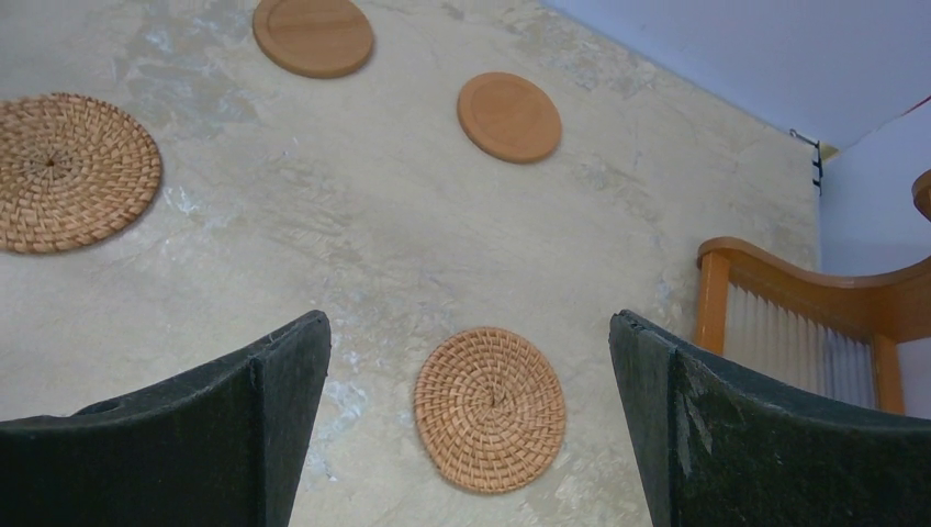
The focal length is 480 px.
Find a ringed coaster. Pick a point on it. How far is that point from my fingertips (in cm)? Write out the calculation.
Where the fingertips would meet: at (469, 320), depth ≈ 15.0 cm
Ringed coaster: at (315, 37), depth ≈ 36.7 cm
Forward = object depth − fingertip depth = 36.7 − 15.0 = 21.7 cm
Right of the fingertips ≈ -12.2 cm
Down from the fingertips ≈ -19.6 cm
Straight-line distance = √(forward² + right² + down²) = √(21.7² + (-12.2)² + (-19.6)²) = 31.7 cm
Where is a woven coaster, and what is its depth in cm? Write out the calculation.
Pixel: (490, 406)
Opposite edges: (453, 336), (526, 483)
Size in the image = √((526 − 453)² + (483 − 336)²) = 164 px
Real size ≈ 9.8 cm
Depth = focal length × real size ÷ size in the image = 480 × 9.8 ÷ 164 = 28.7 cm
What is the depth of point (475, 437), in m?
0.282
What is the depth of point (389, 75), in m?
0.380
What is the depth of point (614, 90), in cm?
45.4
